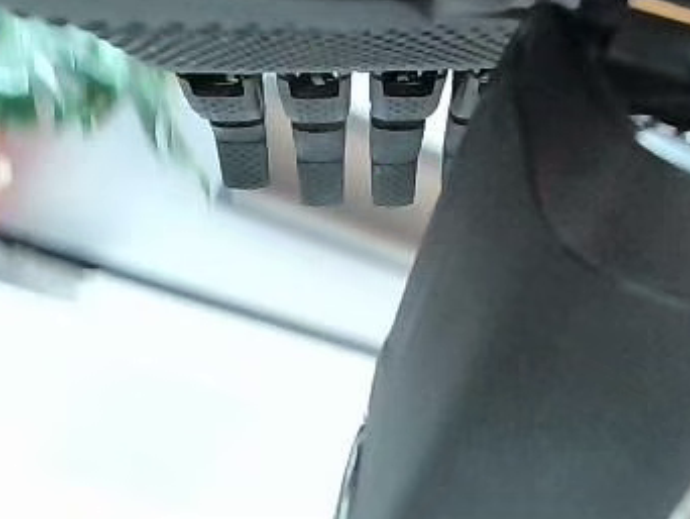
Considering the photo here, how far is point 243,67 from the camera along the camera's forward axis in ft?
0.316

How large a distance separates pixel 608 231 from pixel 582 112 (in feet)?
0.035

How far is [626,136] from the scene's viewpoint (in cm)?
5.0

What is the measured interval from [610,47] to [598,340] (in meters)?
0.026

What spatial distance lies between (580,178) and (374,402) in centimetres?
4.3

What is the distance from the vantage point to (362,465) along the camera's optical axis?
8.3 centimetres

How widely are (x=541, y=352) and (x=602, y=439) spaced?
11mm

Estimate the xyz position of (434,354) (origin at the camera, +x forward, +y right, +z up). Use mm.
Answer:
(67, 10, -10)

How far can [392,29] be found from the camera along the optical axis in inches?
2.81

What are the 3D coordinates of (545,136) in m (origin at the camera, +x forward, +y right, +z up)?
(0.055, 0.018, 0.011)

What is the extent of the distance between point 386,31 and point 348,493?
0.062 m

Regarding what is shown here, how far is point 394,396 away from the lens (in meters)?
0.076

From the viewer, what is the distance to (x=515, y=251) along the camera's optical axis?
57mm

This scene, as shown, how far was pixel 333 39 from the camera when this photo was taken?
0.247 ft

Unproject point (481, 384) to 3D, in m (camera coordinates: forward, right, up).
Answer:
(0.061, 0.014, -0.012)

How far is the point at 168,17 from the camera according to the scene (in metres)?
0.068

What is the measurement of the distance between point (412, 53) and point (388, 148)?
0.244 ft

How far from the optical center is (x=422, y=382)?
69 millimetres
